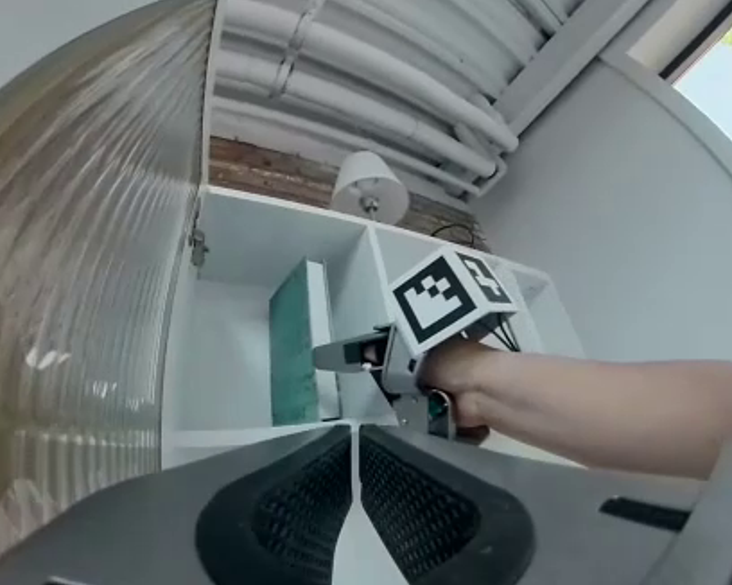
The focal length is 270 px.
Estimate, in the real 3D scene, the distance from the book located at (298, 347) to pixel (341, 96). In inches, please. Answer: That's roughly 31.8 inches.
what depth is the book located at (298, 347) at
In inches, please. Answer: The book located at (298, 347) sits about 15.3 inches away.
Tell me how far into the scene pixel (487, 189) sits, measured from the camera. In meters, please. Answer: I'd say 1.255 meters.
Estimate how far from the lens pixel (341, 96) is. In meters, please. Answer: Close to 0.763 meters.
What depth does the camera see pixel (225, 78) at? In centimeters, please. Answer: Close to 64.0 centimeters.
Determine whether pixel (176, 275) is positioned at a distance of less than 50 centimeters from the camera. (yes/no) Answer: yes
